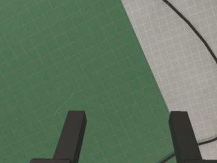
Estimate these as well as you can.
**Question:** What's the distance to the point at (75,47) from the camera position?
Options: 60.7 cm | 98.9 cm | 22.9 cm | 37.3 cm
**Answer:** 22.9 cm

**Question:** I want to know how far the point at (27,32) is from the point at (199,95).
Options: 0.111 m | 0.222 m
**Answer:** 0.222 m

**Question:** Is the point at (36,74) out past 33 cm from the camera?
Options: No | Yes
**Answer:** No

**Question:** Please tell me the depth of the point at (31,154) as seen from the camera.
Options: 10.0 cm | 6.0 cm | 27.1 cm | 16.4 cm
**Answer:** 27.1 cm

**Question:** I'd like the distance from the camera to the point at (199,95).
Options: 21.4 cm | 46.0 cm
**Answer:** 21.4 cm

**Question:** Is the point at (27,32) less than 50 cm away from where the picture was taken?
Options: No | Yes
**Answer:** Yes

